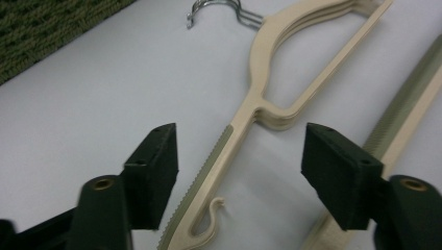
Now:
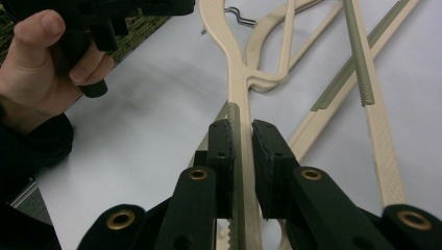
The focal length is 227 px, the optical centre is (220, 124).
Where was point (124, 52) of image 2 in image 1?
[70, 34]
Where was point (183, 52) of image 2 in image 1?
[161, 49]
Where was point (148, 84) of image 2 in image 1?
[105, 90]
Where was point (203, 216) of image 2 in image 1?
on the gripper
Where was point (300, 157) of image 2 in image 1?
[342, 247]
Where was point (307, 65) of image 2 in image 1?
[334, 98]
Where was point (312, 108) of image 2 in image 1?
hidden
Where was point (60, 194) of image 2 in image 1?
out of view
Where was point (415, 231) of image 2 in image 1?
on the gripper
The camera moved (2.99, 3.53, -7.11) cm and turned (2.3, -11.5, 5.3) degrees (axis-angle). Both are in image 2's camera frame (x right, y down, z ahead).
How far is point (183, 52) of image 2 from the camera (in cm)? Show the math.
Same point in image 1: (161, 49)
Lens distortion: small
Corrected for the turn = (161, 49) rotated by (-2.3, 11.5, -5.3) degrees = (202, 65)
Shift in x = 202 - 183 = 19 px
Pixels from centre = 202 - 220 = -18 px
Depth = (focal length * move right - pixels from centre * move ahead) / shift = (227 * 2.99 - (-18) * (-7.11)) / 19 = (678.73 - 127.98) / 19 = 550.75 / 19 = 29.0 cm
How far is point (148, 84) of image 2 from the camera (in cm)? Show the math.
Same point in image 1: (105, 90)
Lens distortion: small
Corrected for the turn = (105, 90) rotated by (-2.3, 11.5, -5.3) degrees = (156, 109)
Shift in y = 109 - 84 = 25 px
Pixels from centre = 109 - 124 = -15 px
Depth = (focal length * move down - pixels from centre * move ahead) / shift = (227 * 3.53 - (-15) * (-7.11)) / 25 = (801.31 - 106.65) / 25 = 694.66 / 25 = 27.8 cm
